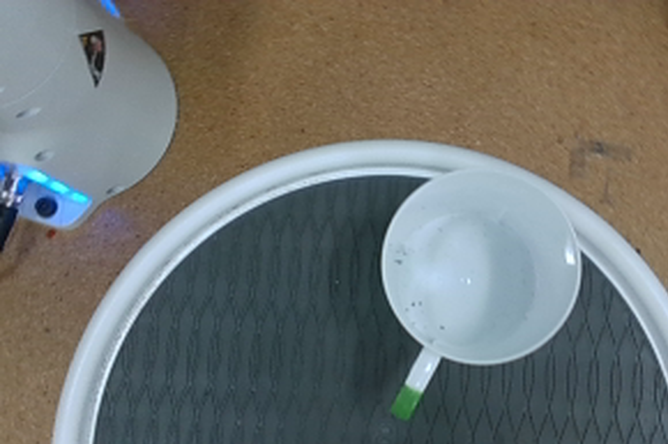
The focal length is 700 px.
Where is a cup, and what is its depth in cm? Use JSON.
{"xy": [482, 256], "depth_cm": 32.8}
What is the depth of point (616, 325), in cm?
33.3
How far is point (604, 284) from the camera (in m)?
0.335
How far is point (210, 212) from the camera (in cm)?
33.8
